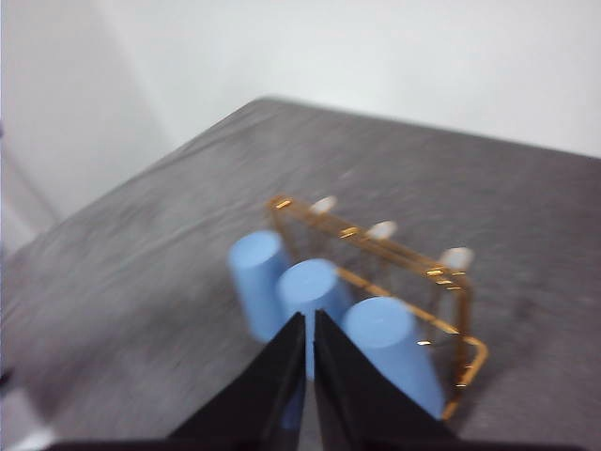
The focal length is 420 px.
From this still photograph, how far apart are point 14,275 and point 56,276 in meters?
0.094

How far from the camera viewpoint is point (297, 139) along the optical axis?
35.39 inches

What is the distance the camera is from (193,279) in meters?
0.648

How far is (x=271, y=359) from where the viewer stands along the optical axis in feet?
0.303

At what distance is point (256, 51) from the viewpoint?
1022mm

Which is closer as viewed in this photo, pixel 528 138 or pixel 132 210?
pixel 528 138

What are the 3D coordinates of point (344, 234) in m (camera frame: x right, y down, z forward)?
(0.034, 0.010, 0.402)

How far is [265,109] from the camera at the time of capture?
104.1cm

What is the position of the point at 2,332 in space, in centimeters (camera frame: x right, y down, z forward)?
(-46.9, 16.6, 65.0)

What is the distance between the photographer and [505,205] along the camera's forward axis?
62.5 cm

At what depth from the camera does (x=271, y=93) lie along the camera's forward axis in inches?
42.60

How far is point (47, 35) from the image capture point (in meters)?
1.244

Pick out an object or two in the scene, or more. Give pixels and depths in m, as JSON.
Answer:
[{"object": "cups", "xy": [315, 287], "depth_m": 0.393}]

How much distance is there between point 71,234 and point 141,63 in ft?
2.795

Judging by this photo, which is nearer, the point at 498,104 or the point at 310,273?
the point at 310,273

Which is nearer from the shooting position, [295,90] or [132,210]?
[132,210]

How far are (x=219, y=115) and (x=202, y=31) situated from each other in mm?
262

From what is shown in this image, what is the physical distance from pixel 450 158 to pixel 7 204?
135.5 cm
